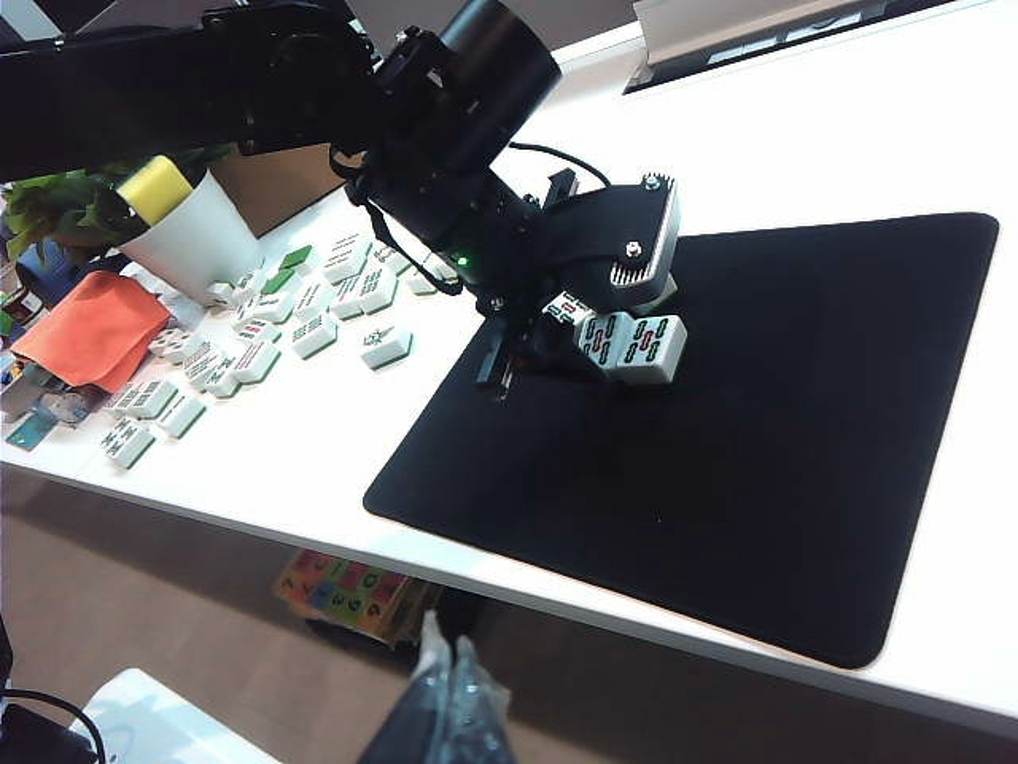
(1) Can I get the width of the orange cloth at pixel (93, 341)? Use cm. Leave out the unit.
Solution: 16.2
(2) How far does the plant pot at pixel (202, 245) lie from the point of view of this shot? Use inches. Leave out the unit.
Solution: 37.9
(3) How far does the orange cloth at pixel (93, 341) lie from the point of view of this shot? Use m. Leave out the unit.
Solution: 0.953
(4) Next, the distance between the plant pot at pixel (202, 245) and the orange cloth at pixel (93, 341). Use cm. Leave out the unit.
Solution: 18.9
